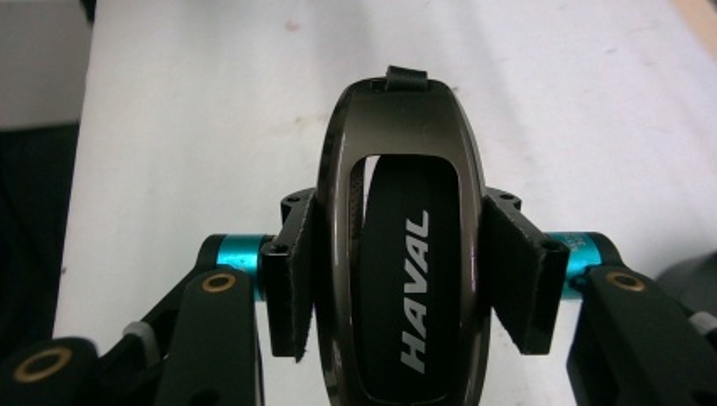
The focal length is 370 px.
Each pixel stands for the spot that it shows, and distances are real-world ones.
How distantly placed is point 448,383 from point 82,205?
0.760 feet

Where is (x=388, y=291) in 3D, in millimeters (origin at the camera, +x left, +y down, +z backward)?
(-6, 18, -73)

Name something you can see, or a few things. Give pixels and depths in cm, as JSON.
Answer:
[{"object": "HAVAL key fob", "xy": [398, 252], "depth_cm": 7.4}]

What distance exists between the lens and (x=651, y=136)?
278 millimetres

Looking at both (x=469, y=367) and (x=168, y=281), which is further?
(x=168, y=281)

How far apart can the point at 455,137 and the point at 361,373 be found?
52 millimetres

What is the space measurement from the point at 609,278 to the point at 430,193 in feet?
0.114

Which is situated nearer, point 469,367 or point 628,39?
point 469,367

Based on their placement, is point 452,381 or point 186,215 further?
point 186,215

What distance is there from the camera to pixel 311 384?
0.187m

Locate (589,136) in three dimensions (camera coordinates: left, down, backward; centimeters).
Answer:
(-17.2, -4.9, -27.2)

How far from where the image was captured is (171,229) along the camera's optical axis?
8.38 inches

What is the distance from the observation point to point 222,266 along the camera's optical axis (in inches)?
2.66

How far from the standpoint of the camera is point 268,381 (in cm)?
18.6

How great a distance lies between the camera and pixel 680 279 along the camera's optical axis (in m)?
0.212

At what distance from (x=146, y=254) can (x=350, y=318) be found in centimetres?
17.9

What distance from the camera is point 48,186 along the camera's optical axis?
0.360 m

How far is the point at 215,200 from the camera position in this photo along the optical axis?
0.732 feet
